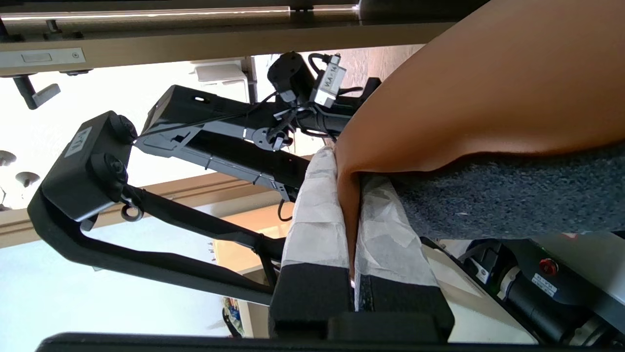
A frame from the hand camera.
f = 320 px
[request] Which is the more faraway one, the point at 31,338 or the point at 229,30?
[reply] the point at 31,338
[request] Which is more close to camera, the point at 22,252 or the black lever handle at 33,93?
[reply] the black lever handle at 33,93
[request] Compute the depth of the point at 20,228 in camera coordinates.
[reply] 1.20 meters
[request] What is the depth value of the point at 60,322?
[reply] 1.35 meters
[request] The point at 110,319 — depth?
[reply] 1.42 meters
